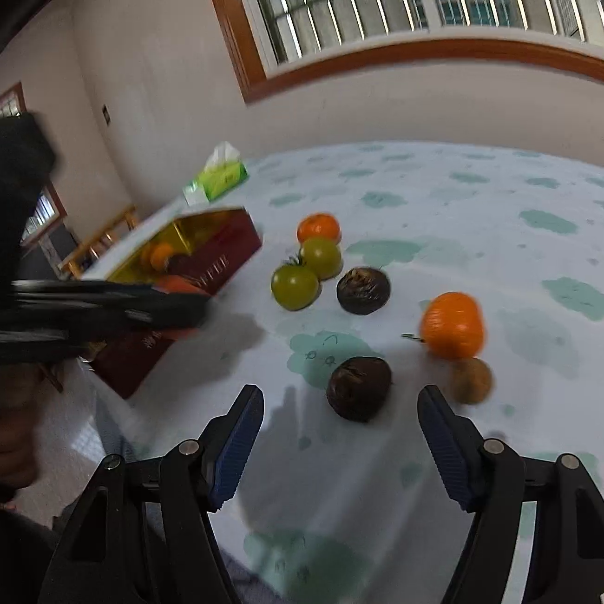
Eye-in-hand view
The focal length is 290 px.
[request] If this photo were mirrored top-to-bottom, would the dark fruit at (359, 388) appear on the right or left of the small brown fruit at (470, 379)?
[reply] left
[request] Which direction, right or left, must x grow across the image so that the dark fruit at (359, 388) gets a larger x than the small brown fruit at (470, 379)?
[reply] left
